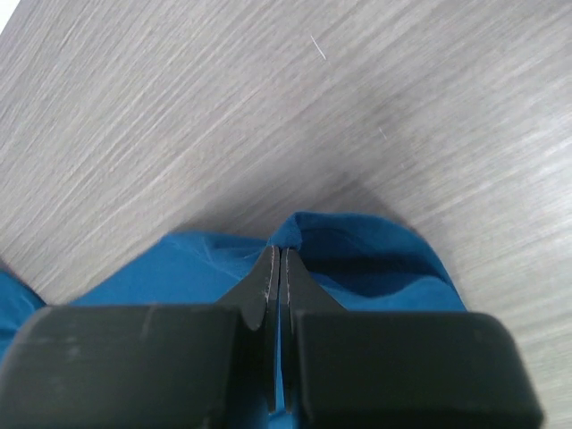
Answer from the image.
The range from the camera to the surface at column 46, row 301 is 373 millimeters.
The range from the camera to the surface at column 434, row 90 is 192 millimeters.
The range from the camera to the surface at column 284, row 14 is 216 millimeters.
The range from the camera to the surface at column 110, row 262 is 321 millimeters.
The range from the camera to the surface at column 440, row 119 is 194 millimeters.
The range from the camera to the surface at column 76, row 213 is 326 millimeters.
